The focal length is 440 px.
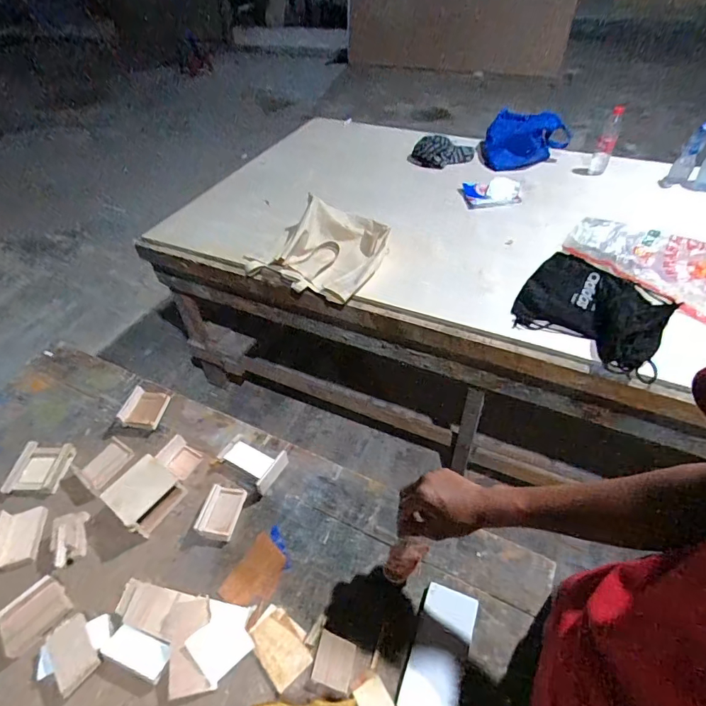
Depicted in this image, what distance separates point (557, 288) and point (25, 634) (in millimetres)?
1288

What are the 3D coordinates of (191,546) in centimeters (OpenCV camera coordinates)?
(-28.2, 33.7, 76.6)

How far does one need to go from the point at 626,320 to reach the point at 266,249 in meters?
1.09

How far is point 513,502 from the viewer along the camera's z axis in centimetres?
53.5

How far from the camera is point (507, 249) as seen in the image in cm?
138.8

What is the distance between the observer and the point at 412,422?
1558 millimetres

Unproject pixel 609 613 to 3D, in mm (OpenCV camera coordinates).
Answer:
(226, 229, 388)

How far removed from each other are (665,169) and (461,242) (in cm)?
96.7

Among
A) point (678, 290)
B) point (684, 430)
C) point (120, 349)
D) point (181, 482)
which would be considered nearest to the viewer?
point (181, 482)

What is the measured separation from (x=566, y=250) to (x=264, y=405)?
130.9cm

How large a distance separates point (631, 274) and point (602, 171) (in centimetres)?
81.1

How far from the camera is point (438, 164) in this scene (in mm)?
1992

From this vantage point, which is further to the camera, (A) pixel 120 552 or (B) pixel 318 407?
(B) pixel 318 407

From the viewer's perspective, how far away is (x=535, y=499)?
0.53 meters

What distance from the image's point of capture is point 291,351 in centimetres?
189.3

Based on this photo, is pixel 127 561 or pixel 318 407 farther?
pixel 318 407

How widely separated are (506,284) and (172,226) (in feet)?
3.69

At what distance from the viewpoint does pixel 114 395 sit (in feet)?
3.23

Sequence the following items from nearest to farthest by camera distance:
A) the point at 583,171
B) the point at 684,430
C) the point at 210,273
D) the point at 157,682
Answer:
the point at 157,682 < the point at 684,430 < the point at 210,273 < the point at 583,171

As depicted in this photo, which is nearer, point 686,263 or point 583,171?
point 686,263

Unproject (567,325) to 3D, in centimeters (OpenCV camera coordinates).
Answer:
(52.8, -6.9, 108.5)

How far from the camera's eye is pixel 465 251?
1.35 m

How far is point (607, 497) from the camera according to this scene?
49.5 cm
